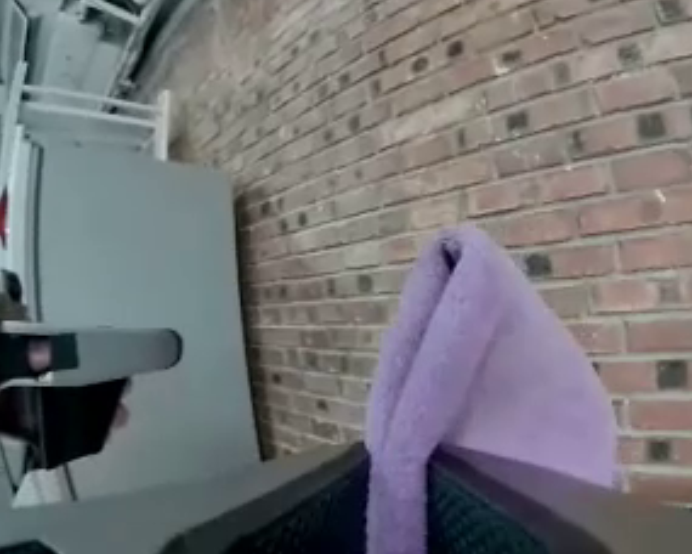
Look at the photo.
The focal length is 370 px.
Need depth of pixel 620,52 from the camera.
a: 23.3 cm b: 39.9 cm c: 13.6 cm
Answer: b
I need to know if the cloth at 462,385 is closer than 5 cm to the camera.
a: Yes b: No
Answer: b
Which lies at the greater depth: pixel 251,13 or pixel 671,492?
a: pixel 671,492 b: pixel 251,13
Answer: b
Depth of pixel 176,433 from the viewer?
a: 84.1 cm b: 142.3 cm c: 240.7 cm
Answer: a
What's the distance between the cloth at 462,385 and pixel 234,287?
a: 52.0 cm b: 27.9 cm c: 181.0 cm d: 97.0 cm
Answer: d
